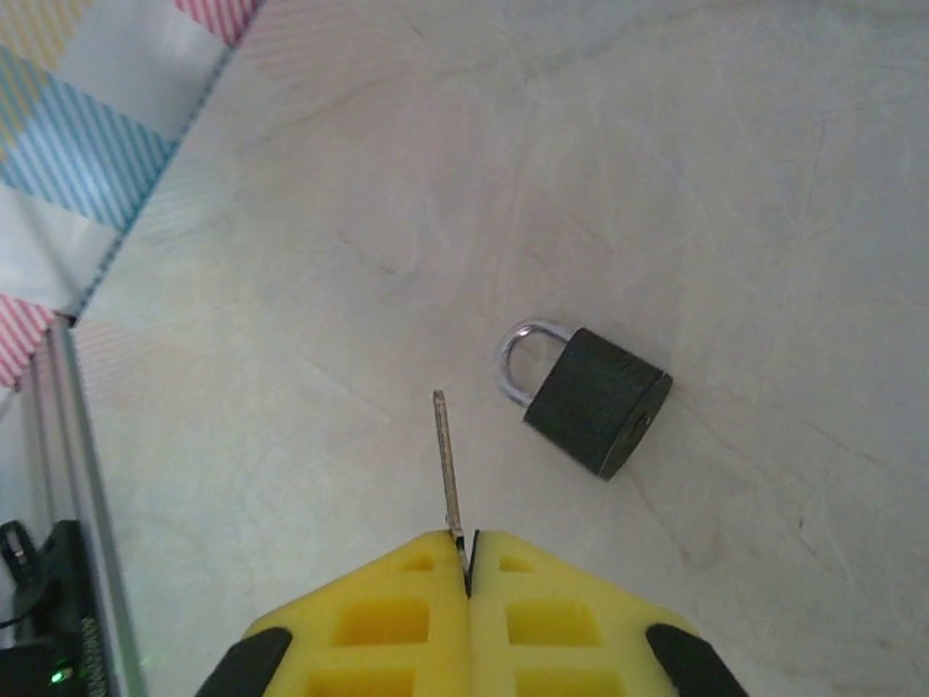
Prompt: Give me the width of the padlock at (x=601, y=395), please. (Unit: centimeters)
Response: 3.1 cm

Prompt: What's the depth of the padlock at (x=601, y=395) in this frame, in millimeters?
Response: 145 mm

